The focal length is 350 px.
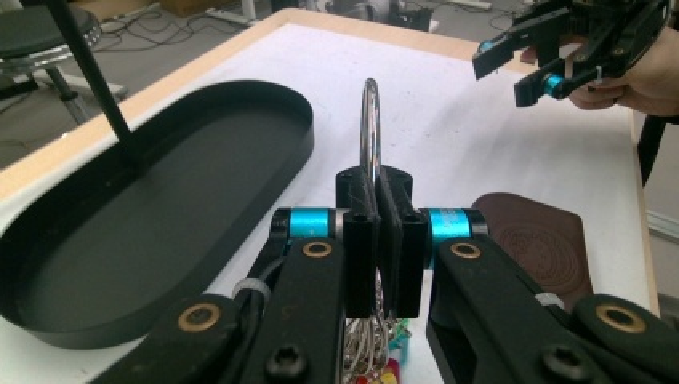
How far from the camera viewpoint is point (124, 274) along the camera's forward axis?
25.4cm

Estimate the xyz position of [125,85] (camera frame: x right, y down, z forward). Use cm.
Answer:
(-101.7, -50.3, 164.8)

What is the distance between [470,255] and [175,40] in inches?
92.70

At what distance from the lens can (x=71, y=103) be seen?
100.5 cm

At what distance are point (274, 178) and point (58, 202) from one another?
175 mm

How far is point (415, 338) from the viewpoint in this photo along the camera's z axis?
8.75 inches

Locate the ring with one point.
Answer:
(369, 120)

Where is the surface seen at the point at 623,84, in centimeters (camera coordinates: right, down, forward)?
(24.3, -9.1, 29.2)

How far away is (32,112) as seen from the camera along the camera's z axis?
150.3 centimetres

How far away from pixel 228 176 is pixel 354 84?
21.4cm

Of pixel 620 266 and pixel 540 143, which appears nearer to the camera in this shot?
pixel 620 266

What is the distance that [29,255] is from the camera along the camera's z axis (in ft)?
0.843

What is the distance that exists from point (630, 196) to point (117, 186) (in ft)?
1.526

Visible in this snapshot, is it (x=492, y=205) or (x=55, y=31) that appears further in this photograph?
(x=55, y=31)

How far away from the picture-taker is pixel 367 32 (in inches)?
23.30

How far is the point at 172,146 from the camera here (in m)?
0.355

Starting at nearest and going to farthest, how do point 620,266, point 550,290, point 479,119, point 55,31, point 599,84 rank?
point 550,290 → point 620,266 → point 599,84 → point 479,119 → point 55,31

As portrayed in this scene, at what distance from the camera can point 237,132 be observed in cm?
37.4
